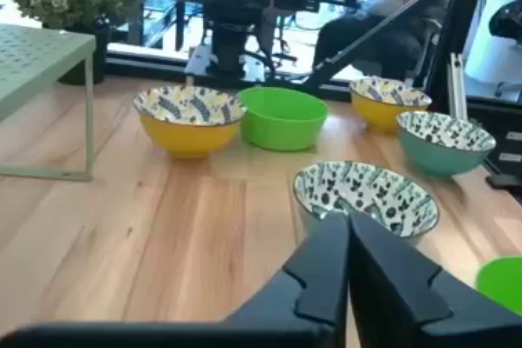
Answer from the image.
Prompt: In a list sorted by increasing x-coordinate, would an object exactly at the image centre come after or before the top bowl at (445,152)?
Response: before

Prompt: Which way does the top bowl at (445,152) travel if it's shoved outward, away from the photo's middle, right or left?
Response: right

